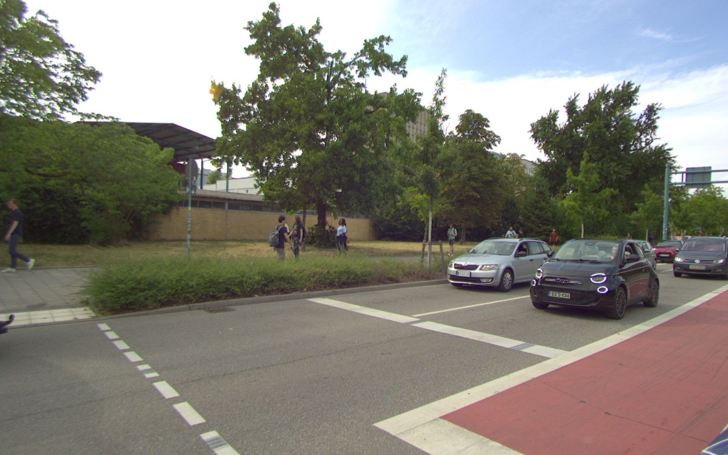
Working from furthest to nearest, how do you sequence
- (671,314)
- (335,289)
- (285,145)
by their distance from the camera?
(285,145), (335,289), (671,314)

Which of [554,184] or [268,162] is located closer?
[268,162]

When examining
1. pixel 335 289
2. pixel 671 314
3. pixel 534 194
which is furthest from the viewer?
pixel 534 194

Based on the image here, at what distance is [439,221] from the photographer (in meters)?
43.2

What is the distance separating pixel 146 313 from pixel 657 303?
1071 cm

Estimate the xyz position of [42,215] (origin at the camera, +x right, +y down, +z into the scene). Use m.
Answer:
(-14.47, -0.50, 19.80)

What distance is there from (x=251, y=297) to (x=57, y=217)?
16061 millimetres

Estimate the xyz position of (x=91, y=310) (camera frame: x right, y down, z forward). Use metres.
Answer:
(-4.80, 1.41, 7.73)

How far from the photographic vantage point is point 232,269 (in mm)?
9600

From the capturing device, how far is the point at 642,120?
167ft

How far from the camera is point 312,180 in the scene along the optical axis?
64.7 ft

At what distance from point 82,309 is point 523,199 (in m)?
52.0

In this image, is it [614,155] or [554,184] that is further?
[554,184]

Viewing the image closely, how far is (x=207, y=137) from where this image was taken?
46114 mm

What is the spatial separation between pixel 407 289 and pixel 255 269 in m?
4.19

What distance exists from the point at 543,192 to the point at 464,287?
37304 millimetres

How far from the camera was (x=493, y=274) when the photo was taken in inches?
467

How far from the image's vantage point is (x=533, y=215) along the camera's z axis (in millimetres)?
45391

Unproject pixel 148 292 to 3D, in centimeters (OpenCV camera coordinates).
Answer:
(-402, 116, 817)

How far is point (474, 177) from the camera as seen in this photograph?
36.0 m

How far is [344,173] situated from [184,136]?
33.5 m

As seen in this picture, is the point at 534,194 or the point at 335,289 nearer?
the point at 335,289

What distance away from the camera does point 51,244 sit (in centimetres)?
1883
